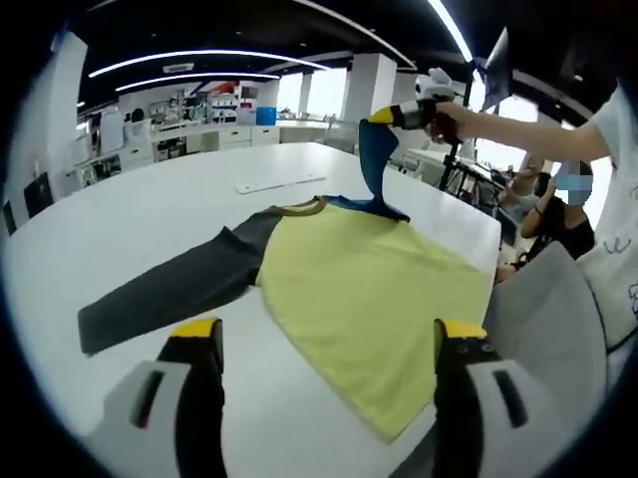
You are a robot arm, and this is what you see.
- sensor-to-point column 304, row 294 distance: 10.3 inches
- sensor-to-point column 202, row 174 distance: 23.8 inches
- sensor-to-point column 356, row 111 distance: 155.1 inches
